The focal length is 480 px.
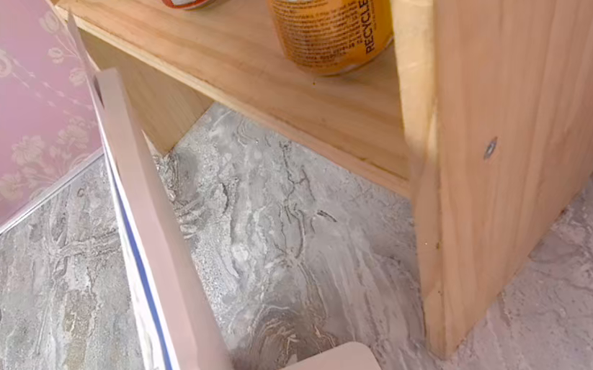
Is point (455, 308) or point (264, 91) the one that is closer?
point (264, 91)

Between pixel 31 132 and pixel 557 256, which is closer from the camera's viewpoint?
pixel 557 256

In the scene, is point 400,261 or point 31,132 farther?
point 31,132

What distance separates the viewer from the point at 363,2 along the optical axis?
0.813 ft

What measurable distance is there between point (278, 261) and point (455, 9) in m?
0.345

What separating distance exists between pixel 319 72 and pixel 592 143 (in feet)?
0.776

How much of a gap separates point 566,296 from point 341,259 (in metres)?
0.171

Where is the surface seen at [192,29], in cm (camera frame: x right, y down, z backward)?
(-7.6, -10.1, -34.9)

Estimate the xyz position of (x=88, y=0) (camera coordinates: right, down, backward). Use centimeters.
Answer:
(-18.2, -14.9, -41.7)

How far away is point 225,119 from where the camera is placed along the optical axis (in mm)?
611

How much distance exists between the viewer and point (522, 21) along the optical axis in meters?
0.205

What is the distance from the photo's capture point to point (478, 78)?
0.198 meters

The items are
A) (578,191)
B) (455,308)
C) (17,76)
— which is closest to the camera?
(455,308)

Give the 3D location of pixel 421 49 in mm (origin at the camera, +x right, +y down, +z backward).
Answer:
(36, -38, -168)

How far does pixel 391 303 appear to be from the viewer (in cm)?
43.2

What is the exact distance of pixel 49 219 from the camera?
597mm

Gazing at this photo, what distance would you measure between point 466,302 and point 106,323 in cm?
35.2

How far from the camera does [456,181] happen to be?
228mm

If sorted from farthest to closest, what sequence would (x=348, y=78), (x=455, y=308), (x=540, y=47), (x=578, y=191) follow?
(x=578, y=191), (x=455, y=308), (x=348, y=78), (x=540, y=47)

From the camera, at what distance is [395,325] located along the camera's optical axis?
421mm

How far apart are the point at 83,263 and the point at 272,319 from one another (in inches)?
9.93

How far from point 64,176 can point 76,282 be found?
23.0cm

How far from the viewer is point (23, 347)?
1.618ft
